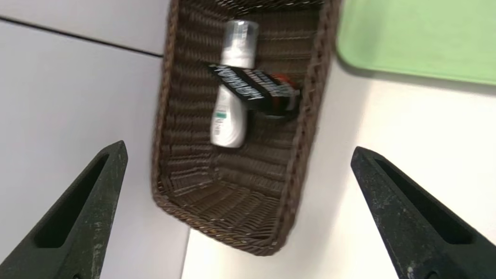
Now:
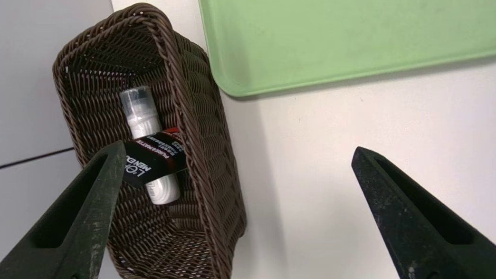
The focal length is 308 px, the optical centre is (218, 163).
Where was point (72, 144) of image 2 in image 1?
[163, 52]
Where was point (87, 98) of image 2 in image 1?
[194, 12]
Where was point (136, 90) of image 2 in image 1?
[246, 25]
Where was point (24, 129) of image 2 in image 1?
[129, 14]
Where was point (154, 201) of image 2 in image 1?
[215, 141]
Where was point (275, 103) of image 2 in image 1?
[391, 88]
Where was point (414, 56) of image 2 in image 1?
out of view
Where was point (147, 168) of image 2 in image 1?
[259, 95]
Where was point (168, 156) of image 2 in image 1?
[276, 94]
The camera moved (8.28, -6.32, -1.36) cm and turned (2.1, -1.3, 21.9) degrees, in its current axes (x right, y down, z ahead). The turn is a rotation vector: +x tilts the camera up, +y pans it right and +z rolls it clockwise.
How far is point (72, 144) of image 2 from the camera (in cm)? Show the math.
In image 1: (163, 52)
Lens distortion: small
Without the rotation = (163, 52) rotated by (-2.1, 1.3, -21.9) degrees = (136, 91)
Shift in x = 136 - 72 = 64 px
Pixels from centre = 136 - 218 = -82 px
Depth = (focal length * move right - pixels from centre * move ahead) / shift = (308 * 8.28 - (-82) * (-1.36)) / 64 = (2550.24 - 111.52) / 64 = 2438.72 / 64 = 38.1 cm
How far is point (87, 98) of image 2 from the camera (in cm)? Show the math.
In image 1: (194, 12)
Lens distortion: small
Without the rotation = (194, 12) rotated by (-2.1, 1.3, -21.9) degrees = (150, 44)
Shift in x = 150 - 87 = 63 px
Pixels from centre = 150 - 218 = -68 px
Depth = (focal length * move right - pixels from centre * move ahead) / shift = (308 * 8.28 - (-68) * (-1.36)) / 63 = (2550.24 - 92.48) / 63 = 2457.76 / 63 = 39.0 cm
